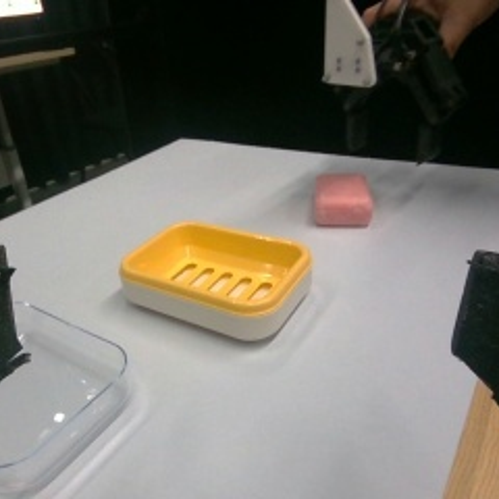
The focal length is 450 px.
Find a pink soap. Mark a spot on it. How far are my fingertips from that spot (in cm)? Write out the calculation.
Where the fingertips would meet: at (229, 279), depth ≈ 11.4 cm
Pink soap: at (342, 198), depth ≈ 43.0 cm
Ahead = object depth − fingertip depth = 43.0 − 11.4 = 31.6 cm
Right of the fingertips ≈ 13.4 cm
Down from the fingertips ≈ -5.7 cm
Total distance = √(ahead² + right² + down²) = √(31.6² + 13.4² + (-5.7)²) = 34.8 cm
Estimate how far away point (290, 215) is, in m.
0.47
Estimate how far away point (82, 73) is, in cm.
237.6
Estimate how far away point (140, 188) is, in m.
0.60
